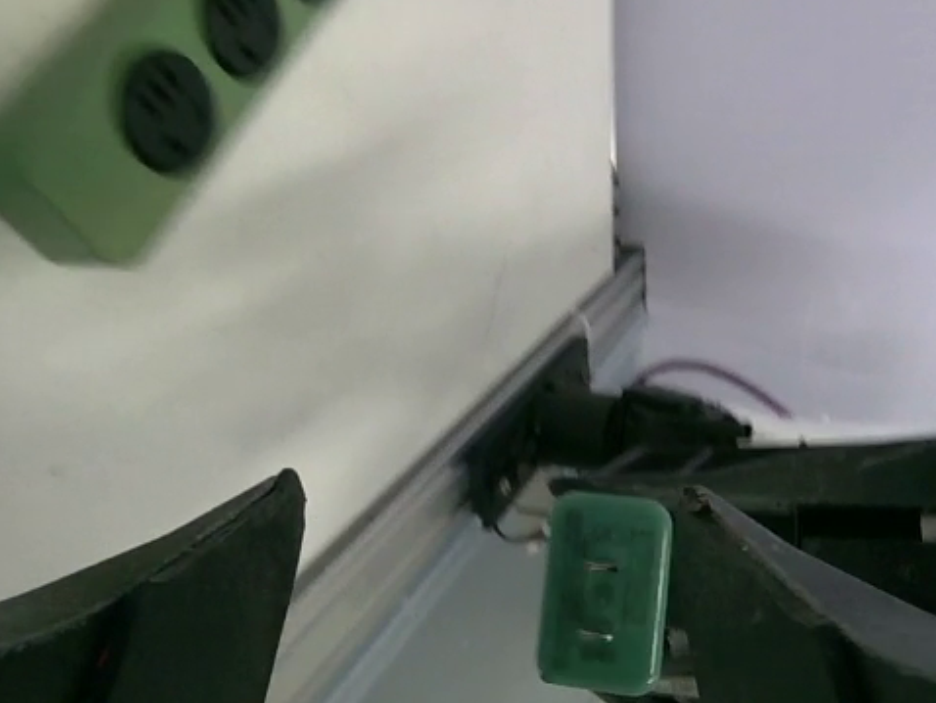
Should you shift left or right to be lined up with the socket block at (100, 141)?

left

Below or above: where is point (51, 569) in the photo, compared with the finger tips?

below

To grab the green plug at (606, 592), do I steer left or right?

right

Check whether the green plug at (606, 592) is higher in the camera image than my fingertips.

no

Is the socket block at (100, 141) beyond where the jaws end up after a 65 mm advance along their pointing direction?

yes

